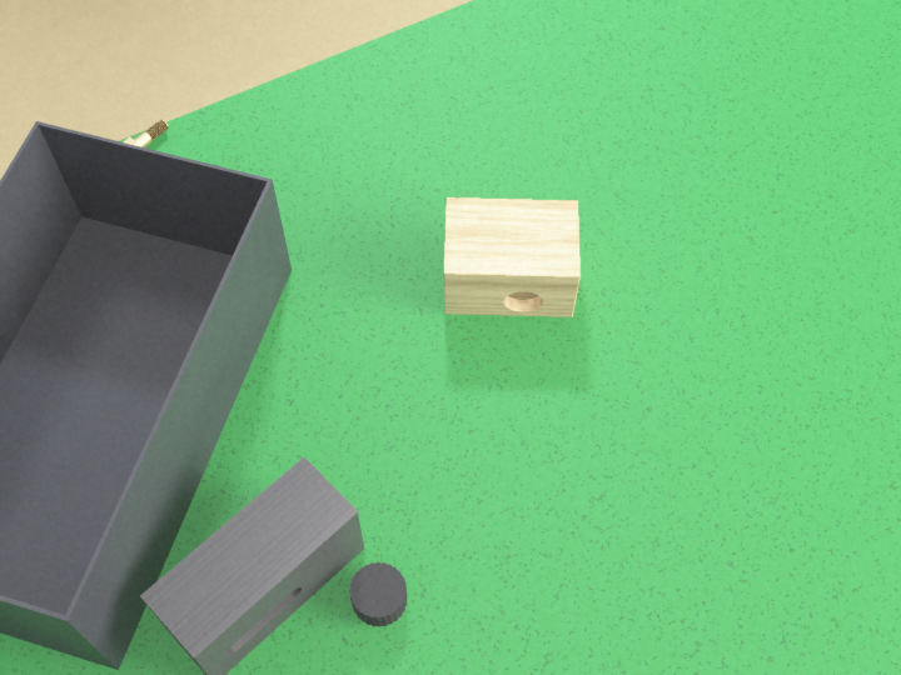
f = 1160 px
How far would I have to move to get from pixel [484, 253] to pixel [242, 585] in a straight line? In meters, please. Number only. 0.226
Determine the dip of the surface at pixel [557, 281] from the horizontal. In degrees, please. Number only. 88
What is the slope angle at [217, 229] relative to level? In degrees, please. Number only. 90
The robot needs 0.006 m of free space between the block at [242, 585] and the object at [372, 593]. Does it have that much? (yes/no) yes
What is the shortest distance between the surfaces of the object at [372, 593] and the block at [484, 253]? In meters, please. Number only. 0.159
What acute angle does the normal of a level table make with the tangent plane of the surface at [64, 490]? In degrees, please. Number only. 90
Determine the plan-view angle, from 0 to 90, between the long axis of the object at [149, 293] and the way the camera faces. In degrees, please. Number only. 16
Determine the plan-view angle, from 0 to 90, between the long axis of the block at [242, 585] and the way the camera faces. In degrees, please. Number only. 45
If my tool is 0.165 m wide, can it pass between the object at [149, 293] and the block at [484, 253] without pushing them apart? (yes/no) no
